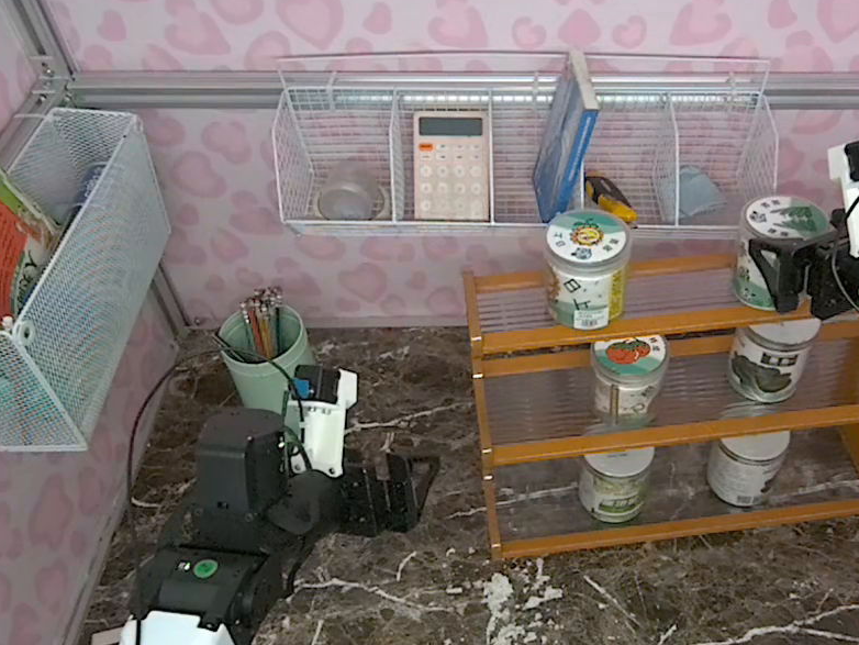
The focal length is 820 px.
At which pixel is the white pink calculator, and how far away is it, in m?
(454, 178), 0.961 m
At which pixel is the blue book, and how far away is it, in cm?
(571, 126), 87.3 cm
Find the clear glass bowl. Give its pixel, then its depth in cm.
(347, 200), 97.2 cm
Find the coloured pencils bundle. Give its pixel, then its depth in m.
(261, 307), 1.008 m
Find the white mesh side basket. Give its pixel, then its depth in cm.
(38, 379), 73.8 cm
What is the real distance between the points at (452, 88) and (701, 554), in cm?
61.8
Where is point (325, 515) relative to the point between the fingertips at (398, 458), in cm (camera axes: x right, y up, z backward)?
-4.0, -3.6, 12.0
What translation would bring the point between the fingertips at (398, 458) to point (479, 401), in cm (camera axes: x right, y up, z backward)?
7.1, 5.3, -11.9
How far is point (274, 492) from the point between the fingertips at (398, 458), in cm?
19.1
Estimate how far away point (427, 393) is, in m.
1.153
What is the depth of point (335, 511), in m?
0.678
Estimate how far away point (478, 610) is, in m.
0.945
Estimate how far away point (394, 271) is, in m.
1.208
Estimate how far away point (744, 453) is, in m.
0.943
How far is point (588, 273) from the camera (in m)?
0.764
